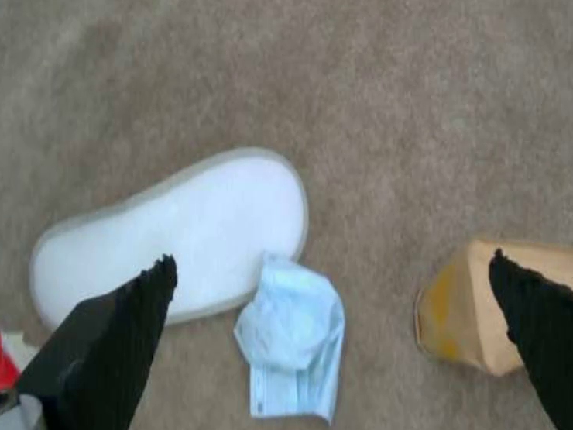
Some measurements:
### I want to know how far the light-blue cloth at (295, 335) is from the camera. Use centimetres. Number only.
33.9

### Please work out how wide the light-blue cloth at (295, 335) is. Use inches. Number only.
4.0

